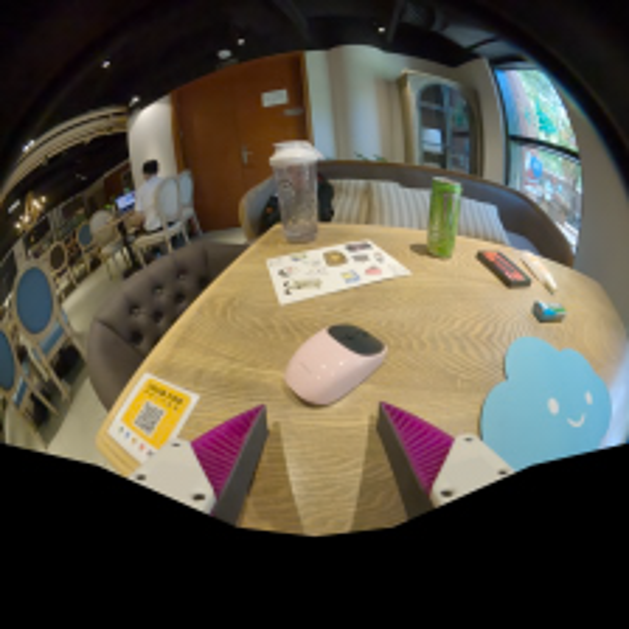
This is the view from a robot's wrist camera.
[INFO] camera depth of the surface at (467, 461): 0.07 m.
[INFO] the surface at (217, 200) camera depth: 3.02 m.
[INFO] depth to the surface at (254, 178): 2.79 m.
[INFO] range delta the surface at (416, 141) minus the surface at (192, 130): -0.53 m.
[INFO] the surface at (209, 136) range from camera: 2.43 m.
